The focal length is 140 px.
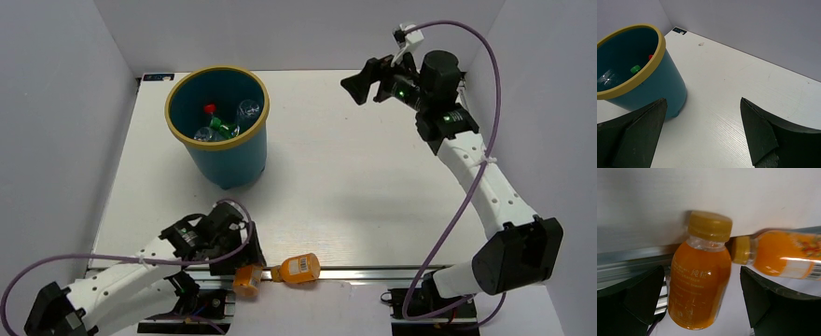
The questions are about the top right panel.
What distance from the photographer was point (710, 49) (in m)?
0.687

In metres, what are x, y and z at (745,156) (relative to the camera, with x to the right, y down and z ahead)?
(0.110, 0.213, 0.410)

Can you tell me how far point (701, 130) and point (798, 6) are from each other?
46.6 cm

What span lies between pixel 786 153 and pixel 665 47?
0.346 meters

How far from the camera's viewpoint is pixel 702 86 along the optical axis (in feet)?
1.904

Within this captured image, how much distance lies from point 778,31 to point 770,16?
0.189 ft

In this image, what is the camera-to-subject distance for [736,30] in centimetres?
55.7

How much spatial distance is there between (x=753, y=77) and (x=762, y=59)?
10.0 cm

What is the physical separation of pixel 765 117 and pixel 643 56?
0.507 metres

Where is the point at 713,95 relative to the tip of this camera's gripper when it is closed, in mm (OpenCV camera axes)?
(24, 23, 395)

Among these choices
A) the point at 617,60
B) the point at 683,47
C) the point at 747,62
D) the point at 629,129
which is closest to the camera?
the point at 629,129

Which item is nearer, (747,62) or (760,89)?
(760,89)

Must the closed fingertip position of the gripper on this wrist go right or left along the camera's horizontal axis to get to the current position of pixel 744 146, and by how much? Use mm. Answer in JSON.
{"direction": "right", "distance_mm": 115}

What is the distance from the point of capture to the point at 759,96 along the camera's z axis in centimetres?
50.2

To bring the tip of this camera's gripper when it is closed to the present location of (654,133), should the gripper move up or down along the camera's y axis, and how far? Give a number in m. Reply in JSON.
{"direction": "down", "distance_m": 0.024}

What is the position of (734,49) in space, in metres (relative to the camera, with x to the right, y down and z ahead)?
(0.121, -0.172, 0.649)

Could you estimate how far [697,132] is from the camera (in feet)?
1.581

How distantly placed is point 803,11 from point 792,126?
0.409 meters

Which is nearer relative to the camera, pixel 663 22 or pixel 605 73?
pixel 605 73

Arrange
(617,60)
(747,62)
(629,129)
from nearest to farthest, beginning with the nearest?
1. (629,129)
2. (617,60)
3. (747,62)

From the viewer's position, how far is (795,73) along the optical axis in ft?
1.702

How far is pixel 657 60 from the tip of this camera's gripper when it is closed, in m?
0.222

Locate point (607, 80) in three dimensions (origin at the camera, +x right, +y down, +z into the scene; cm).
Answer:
(-29.7, -1.6, 39.7)

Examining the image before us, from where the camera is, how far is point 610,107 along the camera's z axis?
24.76 inches

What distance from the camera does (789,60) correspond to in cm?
49.8

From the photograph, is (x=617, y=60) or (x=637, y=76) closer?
(x=637, y=76)

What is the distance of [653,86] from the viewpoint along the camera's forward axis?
35.4cm
